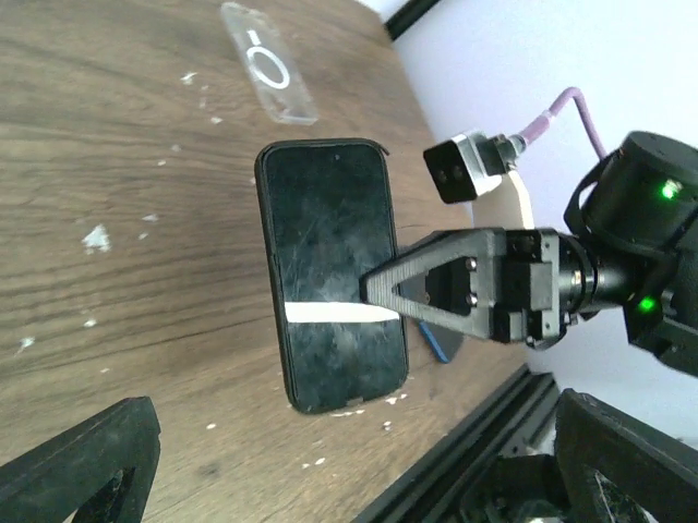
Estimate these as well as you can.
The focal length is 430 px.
Prompt: How far does the arm still need to advance before the fingertips are even with the black phone case at [263, 191] in meters? Leave out the unit.
Response: 0.151

Prompt: From the wrist camera, does the black phone case at [263, 191] show up left or right of the gripper?
Response: left

